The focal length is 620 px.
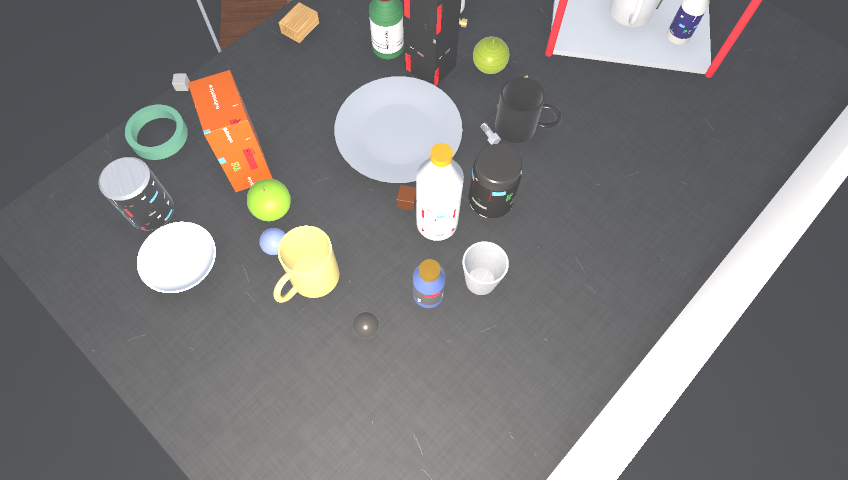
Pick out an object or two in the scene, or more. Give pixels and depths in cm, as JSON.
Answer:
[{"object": "bottle", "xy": [428, 284], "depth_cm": 87.7}, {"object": "jar", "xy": [495, 180], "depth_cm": 91.2}]

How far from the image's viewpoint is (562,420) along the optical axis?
2.898 feet

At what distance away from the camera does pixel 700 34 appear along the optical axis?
1167 mm

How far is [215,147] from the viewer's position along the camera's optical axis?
2.988ft

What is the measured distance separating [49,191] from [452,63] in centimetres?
71.9

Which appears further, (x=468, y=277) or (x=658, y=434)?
(x=658, y=434)

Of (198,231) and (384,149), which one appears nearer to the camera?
(198,231)

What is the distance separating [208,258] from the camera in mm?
969

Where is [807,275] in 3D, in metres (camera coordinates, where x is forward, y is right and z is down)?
(1.876, 1.158, 0.107)

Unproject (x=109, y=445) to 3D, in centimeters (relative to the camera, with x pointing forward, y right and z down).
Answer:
(165.3, -83.7, 54.7)

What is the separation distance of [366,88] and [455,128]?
0.176 metres

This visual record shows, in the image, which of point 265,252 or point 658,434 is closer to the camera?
point 265,252

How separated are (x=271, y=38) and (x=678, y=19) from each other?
74.6 centimetres

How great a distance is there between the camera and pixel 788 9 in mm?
2320

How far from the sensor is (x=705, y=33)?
116.8 centimetres

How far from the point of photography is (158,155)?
1.045 metres

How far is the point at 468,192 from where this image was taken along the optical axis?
3.397 ft

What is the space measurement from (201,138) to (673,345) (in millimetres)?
817
